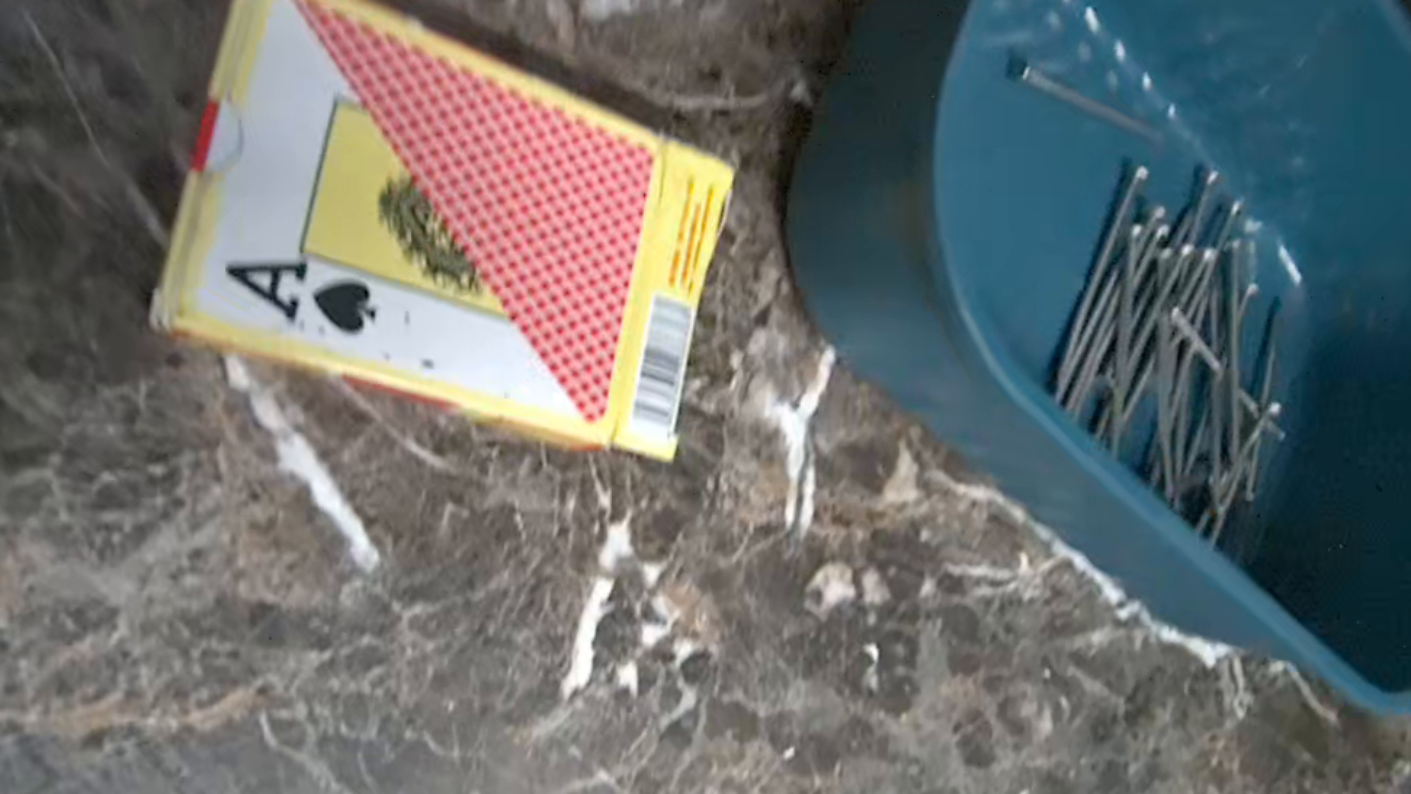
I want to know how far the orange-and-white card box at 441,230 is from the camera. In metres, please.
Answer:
About 0.191 m from the camera.
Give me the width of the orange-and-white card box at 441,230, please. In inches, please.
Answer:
2.6 in, roughly.
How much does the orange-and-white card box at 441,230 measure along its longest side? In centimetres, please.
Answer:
Estimated 10.4 cm.
